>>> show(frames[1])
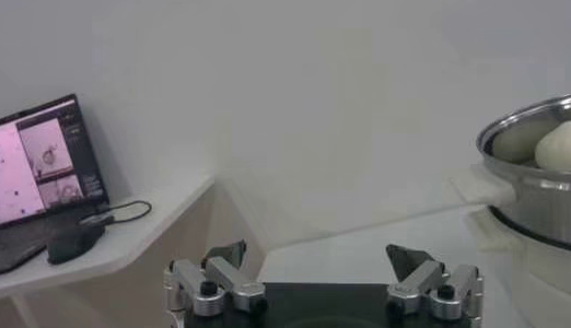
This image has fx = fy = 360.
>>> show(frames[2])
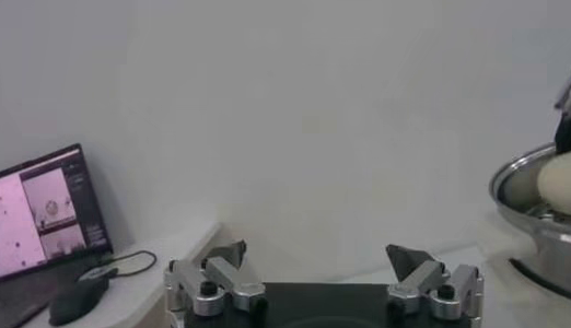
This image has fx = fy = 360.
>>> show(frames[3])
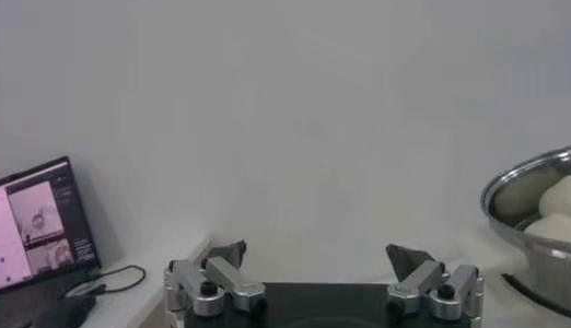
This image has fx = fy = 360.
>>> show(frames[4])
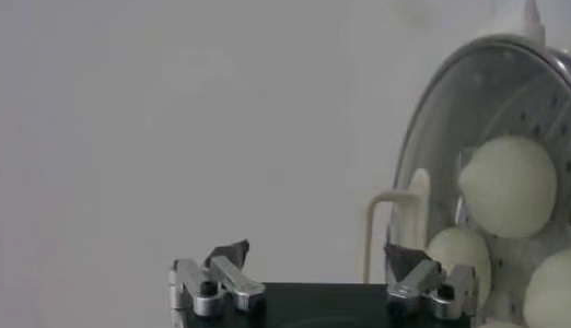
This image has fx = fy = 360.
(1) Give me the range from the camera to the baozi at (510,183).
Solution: From where the picture was taken, the baozi at (510,183) is about 265 mm away.
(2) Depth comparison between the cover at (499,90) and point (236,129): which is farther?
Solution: Given the cover at (499,90) and point (236,129), the farther one from the lens is point (236,129).
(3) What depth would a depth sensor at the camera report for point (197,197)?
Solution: Point (197,197) lies at roughly 580 mm from the camera.
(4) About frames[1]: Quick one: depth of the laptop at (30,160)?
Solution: In camera coordinates, the laptop at (30,160) has a depth of 853 mm.
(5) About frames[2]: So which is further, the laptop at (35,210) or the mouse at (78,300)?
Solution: Comparing the laptop at (35,210) with the mouse at (78,300), the object at greater depth is the laptop.
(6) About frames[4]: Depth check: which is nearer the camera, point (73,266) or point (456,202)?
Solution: Checking point (73,266) against point (456,202), the one with less depth is point (456,202).
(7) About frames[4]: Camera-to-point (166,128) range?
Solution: The scene depth at point (166,128) is 574 mm.
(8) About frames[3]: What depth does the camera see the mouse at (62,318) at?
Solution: Measured from the camera, the mouse at (62,318) is 524 mm away.
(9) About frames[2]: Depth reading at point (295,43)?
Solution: The camera's distance to point (295,43) comes out to 692 mm.
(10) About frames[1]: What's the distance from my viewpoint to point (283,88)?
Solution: Seen from the camera, point (283,88) lies at a depth of 730 mm.
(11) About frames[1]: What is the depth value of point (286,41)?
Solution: The depth of point (286,41) is 703 mm.
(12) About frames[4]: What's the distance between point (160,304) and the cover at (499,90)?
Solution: Between point (160,304) and the cover at (499,90), the distance is 550 mm.
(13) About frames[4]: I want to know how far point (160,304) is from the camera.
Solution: The z-distance from the camera to point (160,304) is 576 mm.
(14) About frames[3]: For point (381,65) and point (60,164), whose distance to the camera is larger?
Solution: Of point (381,65) and point (60,164), the more remote from the camera is point (60,164).
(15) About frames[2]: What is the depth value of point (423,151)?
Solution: The camera sees point (423,151) at a depth of 681 mm.
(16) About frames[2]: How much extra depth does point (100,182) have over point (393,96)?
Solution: Taking point (393,96) as the reference, point (100,182) is farther away by 174 mm.
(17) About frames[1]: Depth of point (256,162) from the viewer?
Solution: From the lens, point (256,162) is about 788 mm away.
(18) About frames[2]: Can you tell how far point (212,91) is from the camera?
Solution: From the lens, point (212,91) is about 748 mm away.
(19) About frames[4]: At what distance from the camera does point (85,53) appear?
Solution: Relative to the camera, point (85,53) sits at a depth of 581 mm.
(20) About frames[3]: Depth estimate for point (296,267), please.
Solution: The estimated depth of point (296,267) from the camera is 770 mm.
